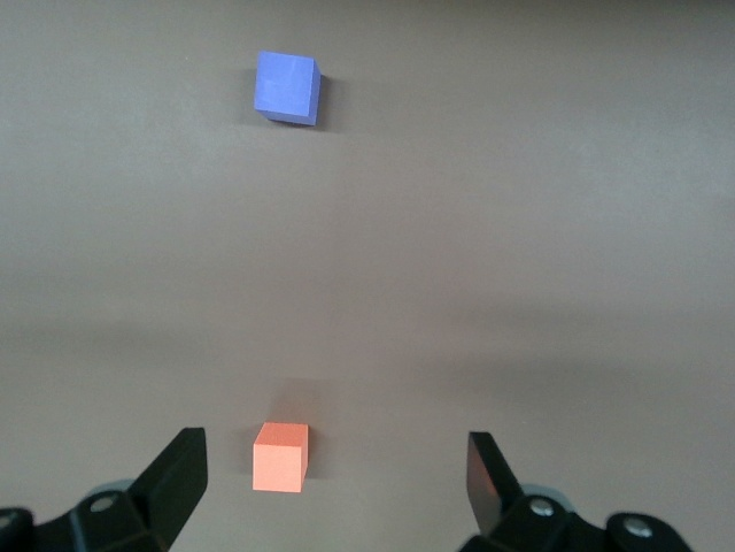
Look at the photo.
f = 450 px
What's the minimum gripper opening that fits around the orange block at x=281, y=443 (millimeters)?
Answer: Approx. 67mm
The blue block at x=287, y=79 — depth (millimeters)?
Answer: Approx. 470mm
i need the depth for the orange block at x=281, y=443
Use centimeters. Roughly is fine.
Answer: Approx. 56cm
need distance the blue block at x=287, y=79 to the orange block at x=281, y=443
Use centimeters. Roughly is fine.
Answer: Approx. 43cm
